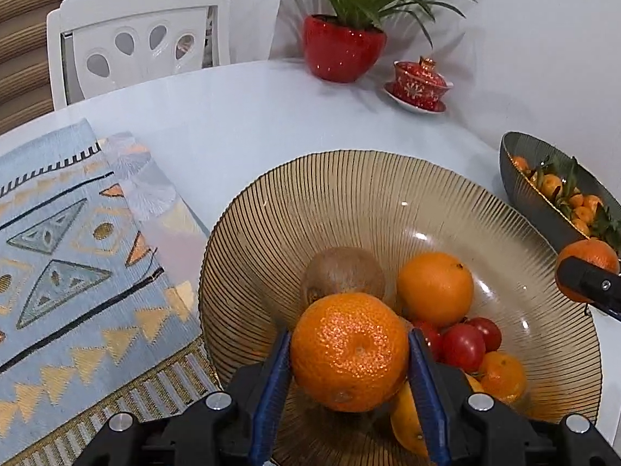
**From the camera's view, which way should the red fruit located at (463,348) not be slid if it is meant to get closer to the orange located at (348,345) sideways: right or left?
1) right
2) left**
1

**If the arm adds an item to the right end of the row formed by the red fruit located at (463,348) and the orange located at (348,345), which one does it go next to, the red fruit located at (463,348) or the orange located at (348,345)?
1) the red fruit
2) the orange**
1

